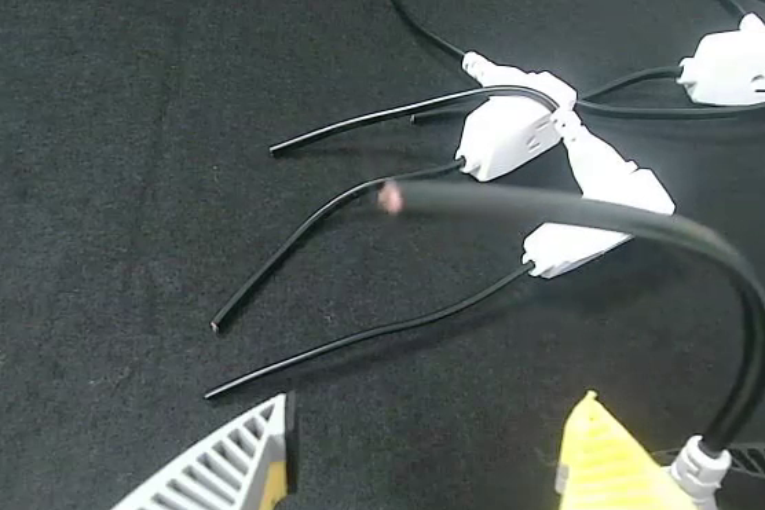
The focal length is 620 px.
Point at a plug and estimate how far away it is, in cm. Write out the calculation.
Position in the image: (734, 68)
Edges: (729, 32), (729, 105)
Span in pixels = 105 − 32 = 73 px
True span ≈ 3.3 cm
Distance = focal length × true span / span in pixels = 620 × 3.3 / 73 = 28.0 cm
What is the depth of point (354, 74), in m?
0.30
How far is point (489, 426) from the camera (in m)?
0.21
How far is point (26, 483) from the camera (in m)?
0.20
